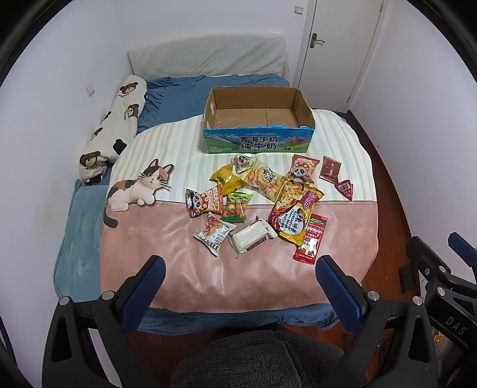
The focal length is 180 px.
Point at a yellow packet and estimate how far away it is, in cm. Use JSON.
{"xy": [231, 182], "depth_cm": 49.4}
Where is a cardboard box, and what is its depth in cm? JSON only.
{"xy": [246, 119], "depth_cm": 62.4}
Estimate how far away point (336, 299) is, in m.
0.084
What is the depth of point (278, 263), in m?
0.437
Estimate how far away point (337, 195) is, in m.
0.483
